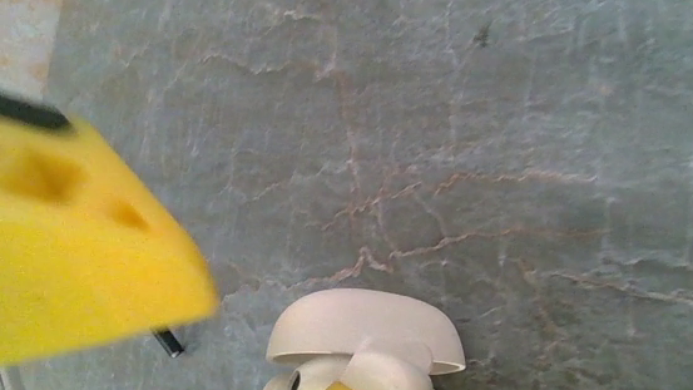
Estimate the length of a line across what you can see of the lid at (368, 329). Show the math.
Actual size ≈ 3.9 cm
Edges: (276, 323), (458, 335)
Size in the image = √((458 − 276)² + (335 − 323)²) = 182 px
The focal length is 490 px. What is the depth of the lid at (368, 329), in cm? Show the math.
Distance = focal length × actual size / size in the image = 490 × 3.9 / 182 = 10.5 cm
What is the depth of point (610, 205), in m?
0.10
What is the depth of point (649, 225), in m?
0.09
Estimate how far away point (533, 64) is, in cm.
11.2
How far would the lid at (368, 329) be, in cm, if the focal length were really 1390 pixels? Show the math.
Distance = focal length × actual size / size in the image = 1390 × 3.9 / 182 = 29.8 cm
